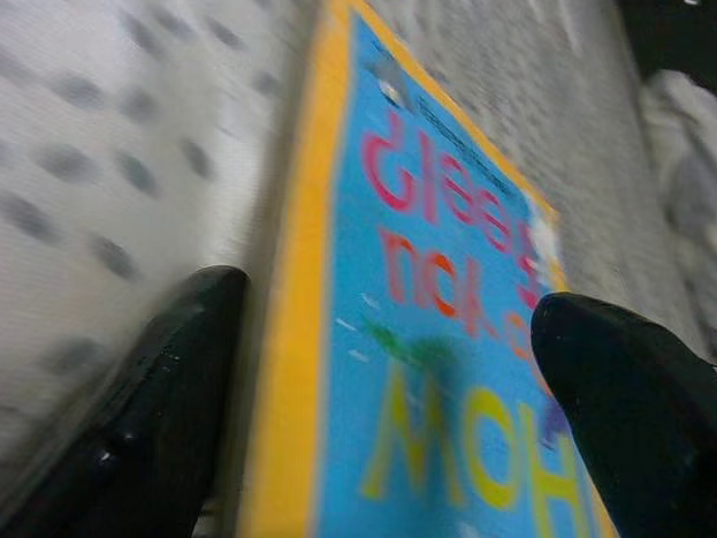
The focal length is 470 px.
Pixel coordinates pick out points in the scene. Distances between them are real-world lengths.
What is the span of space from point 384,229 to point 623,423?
70mm

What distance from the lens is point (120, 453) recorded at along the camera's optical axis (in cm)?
5.6

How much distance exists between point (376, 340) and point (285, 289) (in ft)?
0.084

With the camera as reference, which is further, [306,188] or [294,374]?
[306,188]

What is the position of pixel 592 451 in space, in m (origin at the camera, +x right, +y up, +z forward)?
(0.041, -0.032, 0.082)

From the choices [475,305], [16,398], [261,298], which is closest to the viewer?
[16,398]

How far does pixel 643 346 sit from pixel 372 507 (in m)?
0.057

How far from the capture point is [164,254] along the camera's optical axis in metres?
0.094

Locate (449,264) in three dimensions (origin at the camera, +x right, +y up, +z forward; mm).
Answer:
(27, 1, 140)

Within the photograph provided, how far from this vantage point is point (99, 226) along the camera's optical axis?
0.087 metres

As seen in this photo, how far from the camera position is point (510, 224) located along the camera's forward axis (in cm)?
19.1

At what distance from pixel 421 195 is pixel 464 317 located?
39 mm

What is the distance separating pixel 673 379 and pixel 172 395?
0.069 metres

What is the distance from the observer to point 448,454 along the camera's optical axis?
0.110m

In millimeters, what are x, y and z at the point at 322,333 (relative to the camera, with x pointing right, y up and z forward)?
(-7, -13, 94)

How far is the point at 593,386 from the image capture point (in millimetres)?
81

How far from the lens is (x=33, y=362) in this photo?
0.244ft

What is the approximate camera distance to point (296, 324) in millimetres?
91

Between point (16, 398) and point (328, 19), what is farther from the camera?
point (328, 19)

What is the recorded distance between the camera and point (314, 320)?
0.309 feet

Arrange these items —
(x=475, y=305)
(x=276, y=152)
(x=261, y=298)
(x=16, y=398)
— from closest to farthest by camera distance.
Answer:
(x=16, y=398) → (x=261, y=298) → (x=276, y=152) → (x=475, y=305)
